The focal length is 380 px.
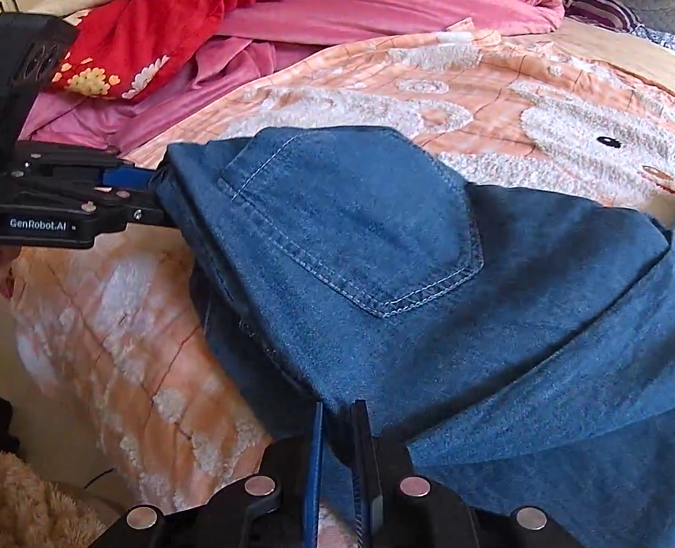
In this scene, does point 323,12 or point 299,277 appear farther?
point 323,12

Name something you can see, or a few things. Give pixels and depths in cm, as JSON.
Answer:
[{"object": "pants", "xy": [463, 307], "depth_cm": 15.0}, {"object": "red garment", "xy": [166, 35], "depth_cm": 44.7}]

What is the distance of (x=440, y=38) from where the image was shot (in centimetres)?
57.5

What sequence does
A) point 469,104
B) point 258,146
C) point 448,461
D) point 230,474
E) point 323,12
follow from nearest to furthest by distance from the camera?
point 448,461 → point 230,474 → point 258,146 → point 469,104 → point 323,12

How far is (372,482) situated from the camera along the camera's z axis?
73mm

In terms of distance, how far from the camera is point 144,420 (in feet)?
0.591

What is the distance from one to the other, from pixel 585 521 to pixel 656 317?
0.091 m

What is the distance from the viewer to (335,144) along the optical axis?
0.185 metres

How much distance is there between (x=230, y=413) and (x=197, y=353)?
0.041 meters

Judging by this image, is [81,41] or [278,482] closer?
[278,482]

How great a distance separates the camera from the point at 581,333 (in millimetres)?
124

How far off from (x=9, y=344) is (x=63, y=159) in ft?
3.654

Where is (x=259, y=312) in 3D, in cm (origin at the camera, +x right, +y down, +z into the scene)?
(-2.9, 1.4, 13.9)

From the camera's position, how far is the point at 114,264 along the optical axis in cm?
26.1

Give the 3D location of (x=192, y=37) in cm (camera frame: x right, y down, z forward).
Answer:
(-21.4, -36.4, 46.2)

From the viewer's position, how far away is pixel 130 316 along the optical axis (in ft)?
0.729

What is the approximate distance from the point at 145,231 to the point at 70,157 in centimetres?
10.2

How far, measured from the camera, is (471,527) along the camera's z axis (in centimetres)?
5.5
